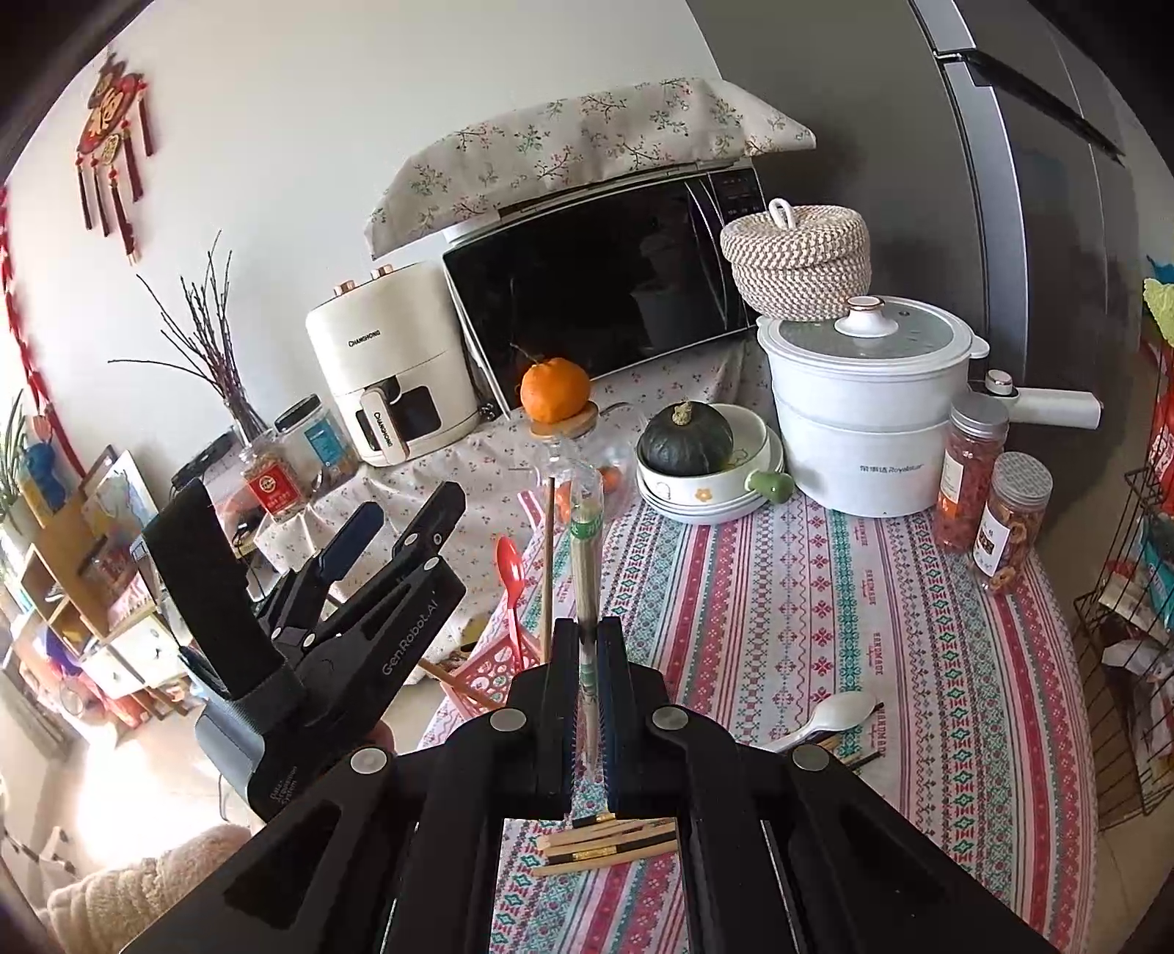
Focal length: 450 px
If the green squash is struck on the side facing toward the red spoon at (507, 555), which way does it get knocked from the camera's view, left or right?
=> right
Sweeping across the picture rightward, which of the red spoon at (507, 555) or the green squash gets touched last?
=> the green squash
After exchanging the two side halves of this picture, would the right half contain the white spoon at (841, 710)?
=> no
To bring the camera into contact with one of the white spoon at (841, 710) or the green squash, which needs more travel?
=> the green squash
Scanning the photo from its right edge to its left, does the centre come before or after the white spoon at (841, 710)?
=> after
